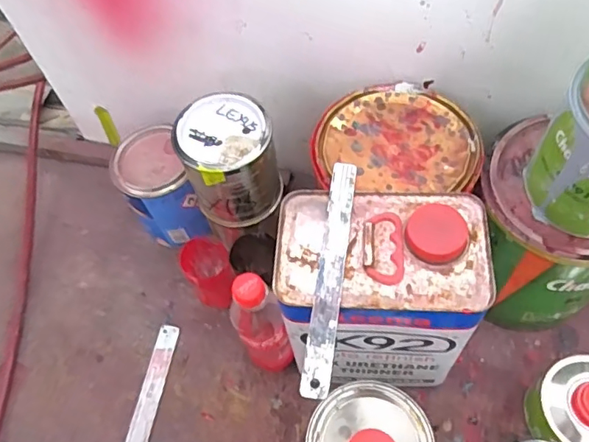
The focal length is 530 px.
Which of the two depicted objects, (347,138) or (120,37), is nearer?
(347,138)

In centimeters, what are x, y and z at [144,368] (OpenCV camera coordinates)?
(-18.3, 18.0, 64.9)

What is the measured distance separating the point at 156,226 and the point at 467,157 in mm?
388

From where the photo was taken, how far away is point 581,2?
1.493 ft

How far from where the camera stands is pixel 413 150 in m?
0.54

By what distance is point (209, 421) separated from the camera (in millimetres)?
609

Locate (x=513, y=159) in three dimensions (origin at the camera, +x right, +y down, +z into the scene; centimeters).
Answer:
(21.9, -6.2, 53.3)

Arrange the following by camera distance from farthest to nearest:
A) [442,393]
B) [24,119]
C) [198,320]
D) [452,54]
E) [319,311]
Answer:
[24,119]
[198,320]
[442,393]
[452,54]
[319,311]

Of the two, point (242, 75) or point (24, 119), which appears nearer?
point (242, 75)

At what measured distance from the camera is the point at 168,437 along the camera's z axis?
60.7 cm

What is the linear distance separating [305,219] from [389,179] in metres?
0.12

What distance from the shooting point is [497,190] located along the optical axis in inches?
20.25

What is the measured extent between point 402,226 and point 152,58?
15.32 inches

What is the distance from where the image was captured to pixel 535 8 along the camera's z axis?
473 mm

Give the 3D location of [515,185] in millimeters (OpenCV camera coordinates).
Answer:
(216, -35, 521)

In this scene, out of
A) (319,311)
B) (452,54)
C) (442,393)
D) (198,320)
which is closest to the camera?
(319,311)

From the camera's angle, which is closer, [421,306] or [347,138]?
[421,306]

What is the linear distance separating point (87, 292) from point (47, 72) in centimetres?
29.3

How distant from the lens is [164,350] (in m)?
0.66

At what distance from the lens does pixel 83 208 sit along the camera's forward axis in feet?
2.57

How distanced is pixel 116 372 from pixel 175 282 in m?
0.13

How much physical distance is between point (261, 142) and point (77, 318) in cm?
35.6

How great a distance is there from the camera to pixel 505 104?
57.1 cm
